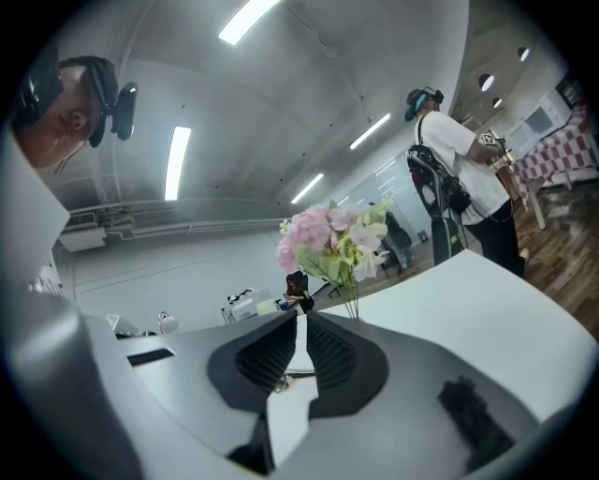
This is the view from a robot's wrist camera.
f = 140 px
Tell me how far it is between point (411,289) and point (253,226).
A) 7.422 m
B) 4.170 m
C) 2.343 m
B
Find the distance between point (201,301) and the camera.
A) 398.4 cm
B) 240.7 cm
B
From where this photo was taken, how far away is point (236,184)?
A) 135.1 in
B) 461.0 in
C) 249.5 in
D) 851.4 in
A
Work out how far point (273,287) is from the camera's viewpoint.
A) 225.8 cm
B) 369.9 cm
B
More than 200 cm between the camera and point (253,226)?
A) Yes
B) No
A
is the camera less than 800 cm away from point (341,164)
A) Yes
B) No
A
